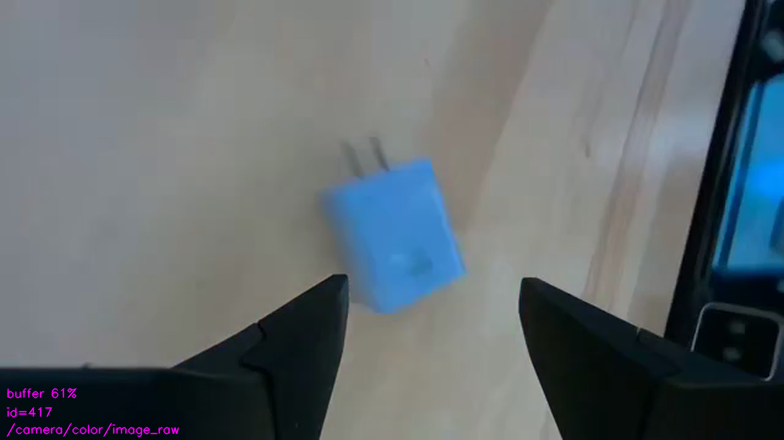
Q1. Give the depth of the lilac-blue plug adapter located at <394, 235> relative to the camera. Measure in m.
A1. 0.164 m

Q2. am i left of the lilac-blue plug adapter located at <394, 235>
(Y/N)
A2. N

